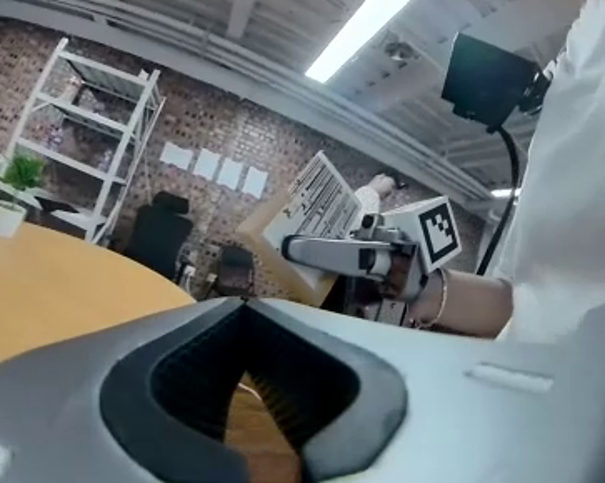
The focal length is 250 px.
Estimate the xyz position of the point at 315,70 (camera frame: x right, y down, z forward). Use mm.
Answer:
(178, -1420, 1831)

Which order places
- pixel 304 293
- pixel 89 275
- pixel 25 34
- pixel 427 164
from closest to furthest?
pixel 304 293
pixel 89 275
pixel 25 34
pixel 427 164

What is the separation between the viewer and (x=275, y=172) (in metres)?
2.892

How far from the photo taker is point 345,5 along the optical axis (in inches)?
61.71

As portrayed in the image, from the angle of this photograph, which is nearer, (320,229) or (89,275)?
(320,229)

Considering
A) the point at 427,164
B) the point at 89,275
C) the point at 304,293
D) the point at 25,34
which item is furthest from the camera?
the point at 427,164

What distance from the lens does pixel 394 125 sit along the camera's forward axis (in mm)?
3416

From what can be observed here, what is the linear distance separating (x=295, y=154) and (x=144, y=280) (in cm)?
251.7

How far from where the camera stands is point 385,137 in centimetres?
308.6

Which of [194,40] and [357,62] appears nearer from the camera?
[194,40]

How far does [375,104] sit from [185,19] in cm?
251.2

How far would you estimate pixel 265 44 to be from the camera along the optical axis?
7.353 ft

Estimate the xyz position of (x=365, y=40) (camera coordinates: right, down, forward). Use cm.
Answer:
(51.0, -131.0, 137.9)

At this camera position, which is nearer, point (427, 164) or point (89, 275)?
point (89, 275)

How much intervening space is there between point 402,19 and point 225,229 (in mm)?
2755

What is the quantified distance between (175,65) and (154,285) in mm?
2618

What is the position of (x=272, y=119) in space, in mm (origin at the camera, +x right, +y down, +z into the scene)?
(-318, -1457, 2753)

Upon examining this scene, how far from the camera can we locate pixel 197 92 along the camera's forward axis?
2309 millimetres

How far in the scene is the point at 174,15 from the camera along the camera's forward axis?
6.118 feet

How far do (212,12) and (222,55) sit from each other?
0.557 m

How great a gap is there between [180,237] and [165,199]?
421 mm

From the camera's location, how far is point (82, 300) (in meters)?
0.494

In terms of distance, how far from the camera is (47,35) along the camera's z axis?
1.279m
